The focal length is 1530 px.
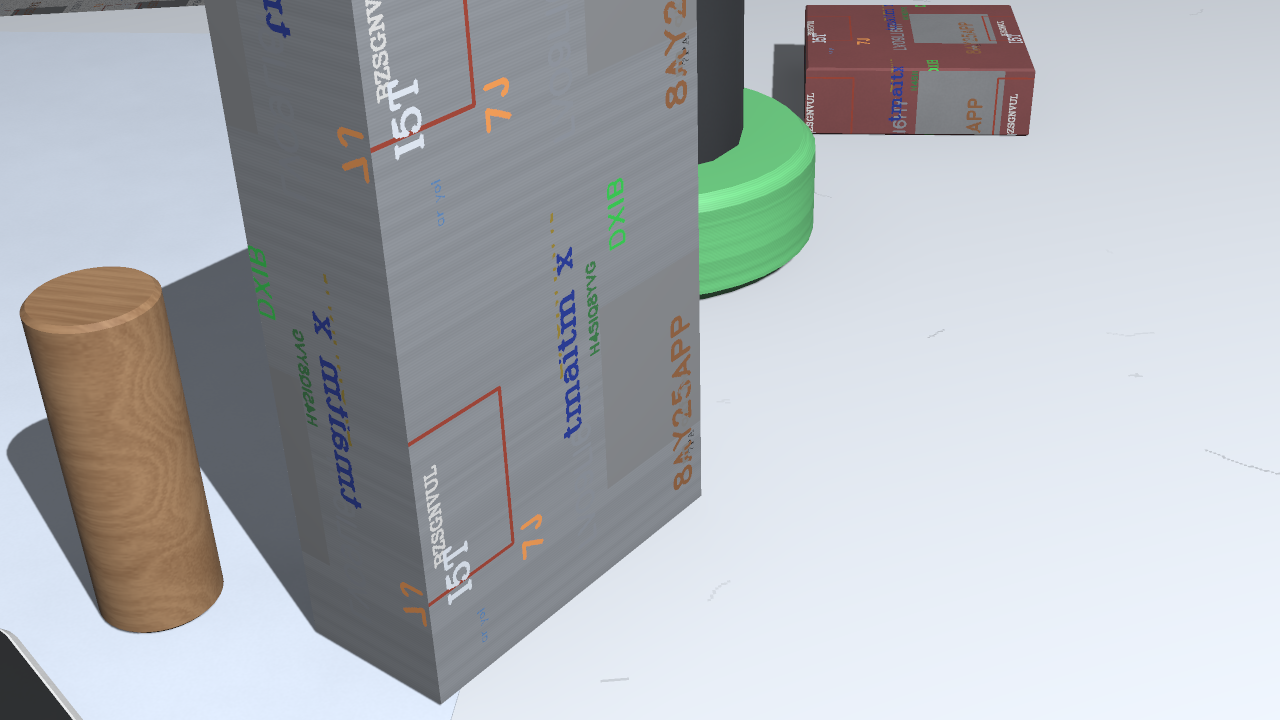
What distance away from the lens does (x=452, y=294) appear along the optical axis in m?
0.28

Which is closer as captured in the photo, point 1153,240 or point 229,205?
point 1153,240

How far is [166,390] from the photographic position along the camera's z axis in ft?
1.03

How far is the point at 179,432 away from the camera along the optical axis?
0.32m

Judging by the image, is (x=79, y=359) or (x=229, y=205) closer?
(x=79, y=359)

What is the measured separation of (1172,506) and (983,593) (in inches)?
2.36

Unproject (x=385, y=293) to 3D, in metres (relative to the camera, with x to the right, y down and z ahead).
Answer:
(-0.044, -0.012, 0.267)

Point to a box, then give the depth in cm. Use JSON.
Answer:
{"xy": [916, 70], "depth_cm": 55.7}

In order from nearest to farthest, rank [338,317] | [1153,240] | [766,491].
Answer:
[338,317] → [766,491] → [1153,240]

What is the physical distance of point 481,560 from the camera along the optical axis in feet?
1.02

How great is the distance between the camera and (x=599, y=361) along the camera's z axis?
0.32 m

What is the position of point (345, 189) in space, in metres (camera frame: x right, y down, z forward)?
(-0.050, -0.029, 0.261)

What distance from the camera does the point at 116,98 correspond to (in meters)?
0.63

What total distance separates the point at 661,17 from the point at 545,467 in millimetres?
95

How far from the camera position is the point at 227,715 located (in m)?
0.32

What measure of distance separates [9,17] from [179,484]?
1.597 ft

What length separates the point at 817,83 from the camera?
56.3 centimetres

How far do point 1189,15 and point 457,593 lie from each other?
507 mm
